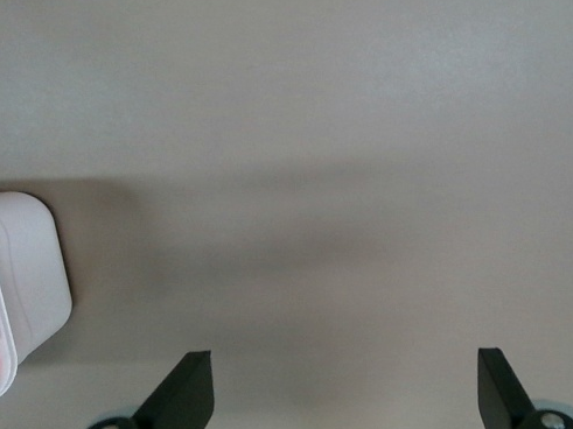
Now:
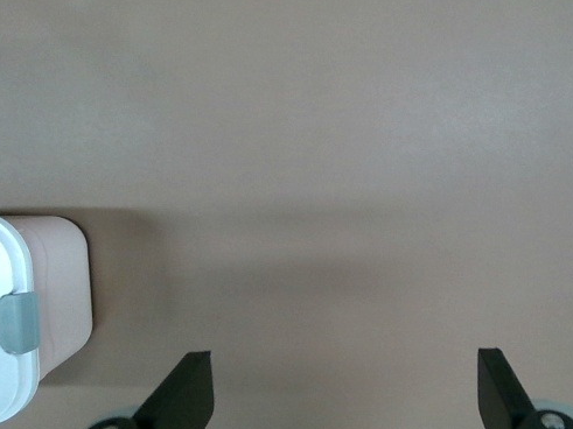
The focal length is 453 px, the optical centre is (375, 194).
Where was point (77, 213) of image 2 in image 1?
[37, 187]
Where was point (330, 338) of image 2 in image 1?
[321, 294]
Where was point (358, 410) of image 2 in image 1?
[356, 363]
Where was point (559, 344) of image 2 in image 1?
[555, 281]
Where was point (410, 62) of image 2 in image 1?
out of view
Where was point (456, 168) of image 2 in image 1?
[439, 107]
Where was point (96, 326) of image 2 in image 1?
[76, 303]
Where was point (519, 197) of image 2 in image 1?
[508, 133]
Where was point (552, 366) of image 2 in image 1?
[549, 303]
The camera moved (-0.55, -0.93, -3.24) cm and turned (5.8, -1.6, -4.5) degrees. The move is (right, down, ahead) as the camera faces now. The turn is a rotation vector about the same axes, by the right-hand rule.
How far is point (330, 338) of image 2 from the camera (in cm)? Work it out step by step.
In image 1: (321, 294)
Lens distortion: small
With the camera's turn undone = (321, 294) rotated by (-5.8, 1.6, 4.5) degrees = (323, 339)
Disparity in x = 323 - 330 = -7 px, too small to triangulate
Depth by eye ~ 62.3 cm
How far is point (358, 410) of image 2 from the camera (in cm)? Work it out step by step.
In image 1: (356, 363)
Lens distortion: small
With the camera's turn undone = (356, 363) rotated by (-5.8, 1.6, 4.5) degrees = (352, 416)
Disparity in x = 352 - 358 = -6 px, too small to triangulate
Depth by eye ~ 63.1 cm
